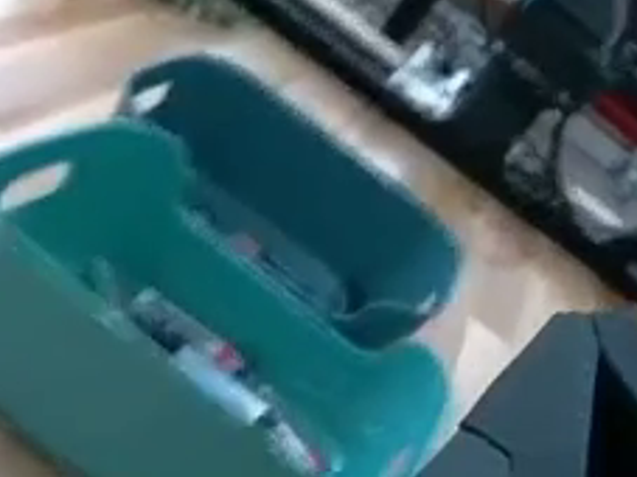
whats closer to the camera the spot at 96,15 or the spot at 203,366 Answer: the spot at 203,366
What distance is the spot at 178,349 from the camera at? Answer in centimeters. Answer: 34.8 centimeters
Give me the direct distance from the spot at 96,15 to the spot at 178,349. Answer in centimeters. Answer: 27.2 centimeters
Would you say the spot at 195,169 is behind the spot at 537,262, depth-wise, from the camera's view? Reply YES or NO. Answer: NO
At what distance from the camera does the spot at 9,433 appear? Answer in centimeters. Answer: 29.3 centimeters
